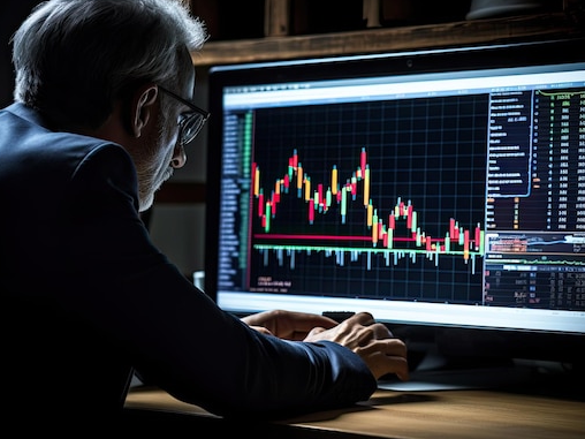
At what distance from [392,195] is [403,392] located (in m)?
0.32

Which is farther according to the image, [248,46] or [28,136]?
[248,46]

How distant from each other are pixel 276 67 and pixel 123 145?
413 mm

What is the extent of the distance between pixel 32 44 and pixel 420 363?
0.78 metres

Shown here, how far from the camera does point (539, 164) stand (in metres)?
1.29

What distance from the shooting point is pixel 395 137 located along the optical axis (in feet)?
4.66

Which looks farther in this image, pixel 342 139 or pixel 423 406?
pixel 342 139

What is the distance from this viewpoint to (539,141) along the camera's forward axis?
1.29 metres

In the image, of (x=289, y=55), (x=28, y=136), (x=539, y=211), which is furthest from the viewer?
(x=289, y=55)

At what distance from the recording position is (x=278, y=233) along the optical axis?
1.50 m

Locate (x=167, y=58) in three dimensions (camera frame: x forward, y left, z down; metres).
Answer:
(1.18, 0.17, -0.21)

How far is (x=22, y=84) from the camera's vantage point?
115 centimetres

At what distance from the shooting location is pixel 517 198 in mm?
1311

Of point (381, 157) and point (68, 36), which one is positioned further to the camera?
point (381, 157)

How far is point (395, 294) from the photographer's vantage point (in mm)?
1411

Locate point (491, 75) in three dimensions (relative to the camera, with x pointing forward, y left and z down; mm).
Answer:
(1335, -299, -217)

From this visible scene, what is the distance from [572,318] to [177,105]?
637 millimetres

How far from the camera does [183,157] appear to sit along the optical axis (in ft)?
4.47

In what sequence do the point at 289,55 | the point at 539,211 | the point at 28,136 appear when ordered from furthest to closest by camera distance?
1. the point at 289,55
2. the point at 539,211
3. the point at 28,136

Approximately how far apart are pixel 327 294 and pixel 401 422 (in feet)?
1.48

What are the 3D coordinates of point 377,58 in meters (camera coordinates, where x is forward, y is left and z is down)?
(1.41, -0.13, -0.26)

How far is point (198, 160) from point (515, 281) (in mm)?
1004

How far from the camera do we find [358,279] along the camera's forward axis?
144 cm
